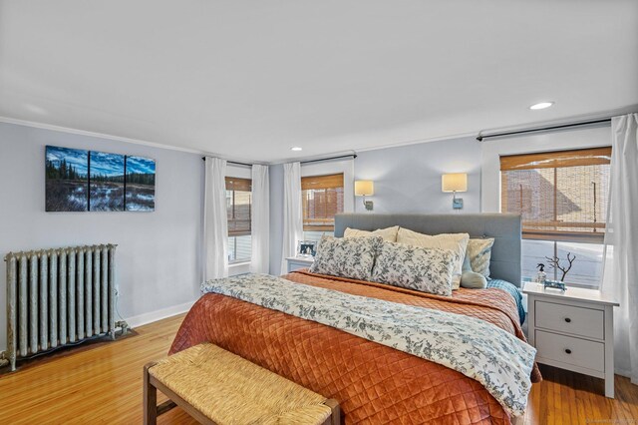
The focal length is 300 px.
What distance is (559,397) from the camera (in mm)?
2227

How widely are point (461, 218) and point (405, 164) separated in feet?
3.26

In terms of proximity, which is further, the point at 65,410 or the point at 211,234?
the point at 211,234

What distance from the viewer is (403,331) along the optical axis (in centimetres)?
150

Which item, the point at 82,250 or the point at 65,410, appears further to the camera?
the point at 82,250

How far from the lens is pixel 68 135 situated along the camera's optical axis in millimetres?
3076

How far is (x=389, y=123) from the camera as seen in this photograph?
2.89 meters

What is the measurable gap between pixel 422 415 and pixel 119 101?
110 inches

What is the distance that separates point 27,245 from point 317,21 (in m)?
3.39

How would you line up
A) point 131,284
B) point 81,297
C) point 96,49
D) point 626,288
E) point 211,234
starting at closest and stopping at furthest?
point 96,49, point 626,288, point 81,297, point 131,284, point 211,234

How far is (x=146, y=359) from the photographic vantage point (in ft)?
9.16

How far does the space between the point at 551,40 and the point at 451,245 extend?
1755mm

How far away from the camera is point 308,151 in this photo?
166 inches

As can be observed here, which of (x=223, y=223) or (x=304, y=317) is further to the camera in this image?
(x=223, y=223)

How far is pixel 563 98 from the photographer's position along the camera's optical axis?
2.23 meters

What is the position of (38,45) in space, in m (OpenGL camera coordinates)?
(-1.42, 0.85, -1.51)

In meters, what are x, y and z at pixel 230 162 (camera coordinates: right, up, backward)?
(-1.40, 0.80, -4.73)

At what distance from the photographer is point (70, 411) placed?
2070mm

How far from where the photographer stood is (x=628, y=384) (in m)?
2.39

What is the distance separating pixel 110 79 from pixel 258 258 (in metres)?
3.59

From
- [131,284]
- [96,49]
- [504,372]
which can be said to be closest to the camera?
[504,372]

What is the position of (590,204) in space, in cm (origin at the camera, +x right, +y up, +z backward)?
(247, 8, -270)

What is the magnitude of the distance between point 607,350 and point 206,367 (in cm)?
286
